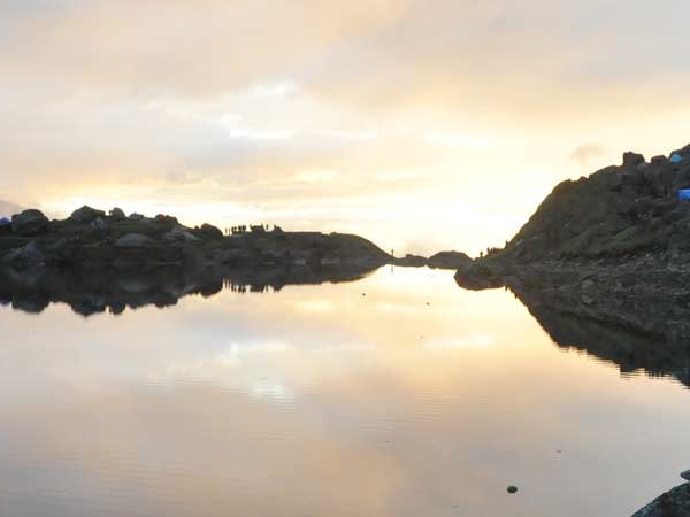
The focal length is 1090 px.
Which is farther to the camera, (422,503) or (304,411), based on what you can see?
(304,411)

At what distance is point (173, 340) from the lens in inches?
2202

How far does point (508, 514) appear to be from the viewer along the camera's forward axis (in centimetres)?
1984

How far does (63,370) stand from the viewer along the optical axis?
141 feet

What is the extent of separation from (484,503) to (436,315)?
171ft

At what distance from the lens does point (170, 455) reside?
83.9ft

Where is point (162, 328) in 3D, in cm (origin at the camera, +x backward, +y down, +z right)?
(-6407, 407, -1063)

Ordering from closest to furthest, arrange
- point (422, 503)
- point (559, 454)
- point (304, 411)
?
point (422, 503)
point (559, 454)
point (304, 411)

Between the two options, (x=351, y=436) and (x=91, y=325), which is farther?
(x=91, y=325)

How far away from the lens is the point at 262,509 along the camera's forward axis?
20.6 meters

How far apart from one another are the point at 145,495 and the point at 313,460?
177 inches

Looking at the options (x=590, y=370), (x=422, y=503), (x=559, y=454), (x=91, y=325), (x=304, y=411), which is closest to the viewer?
(x=422, y=503)

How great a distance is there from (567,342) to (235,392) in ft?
64.7

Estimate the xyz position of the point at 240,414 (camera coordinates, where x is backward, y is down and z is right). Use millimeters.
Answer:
(-31747, 4519, -3009)

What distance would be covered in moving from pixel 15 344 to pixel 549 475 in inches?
1459

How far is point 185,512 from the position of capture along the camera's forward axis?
20.4 metres

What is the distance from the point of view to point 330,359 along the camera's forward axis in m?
47.1

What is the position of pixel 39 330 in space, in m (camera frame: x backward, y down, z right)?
(-61.58, 4.03, -17.08)

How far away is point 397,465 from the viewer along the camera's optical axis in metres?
24.2

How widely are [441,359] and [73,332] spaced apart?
23.7 metres

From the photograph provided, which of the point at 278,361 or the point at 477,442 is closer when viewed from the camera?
the point at 477,442

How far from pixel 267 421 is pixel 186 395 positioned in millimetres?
6020

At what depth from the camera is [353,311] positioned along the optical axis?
7763 centimetres
